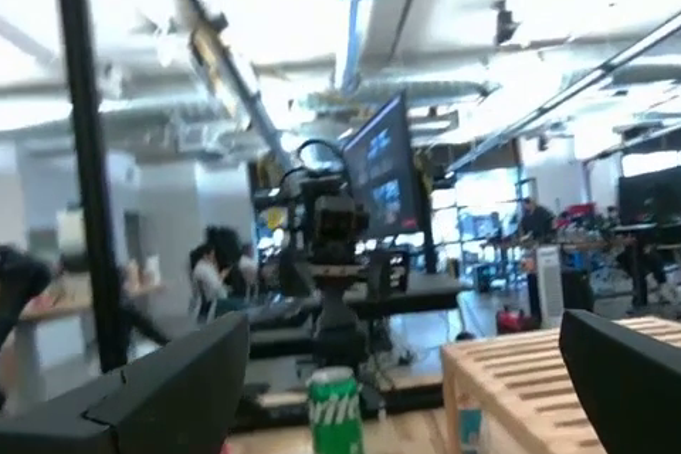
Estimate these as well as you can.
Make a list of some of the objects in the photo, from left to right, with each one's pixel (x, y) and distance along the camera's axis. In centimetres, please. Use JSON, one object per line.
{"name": "large black monitor", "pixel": [385, 178], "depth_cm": 137.7}
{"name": "white computer tower", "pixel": [546, 257], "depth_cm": 373.0}

